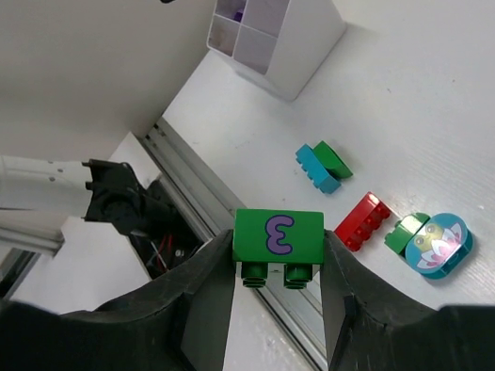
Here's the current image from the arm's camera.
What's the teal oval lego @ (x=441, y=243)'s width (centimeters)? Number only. 6.1
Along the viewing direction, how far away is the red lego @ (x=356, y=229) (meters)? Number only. 0.388
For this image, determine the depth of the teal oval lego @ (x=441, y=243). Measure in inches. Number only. 13.1
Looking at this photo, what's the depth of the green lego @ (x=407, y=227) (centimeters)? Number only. 35.7
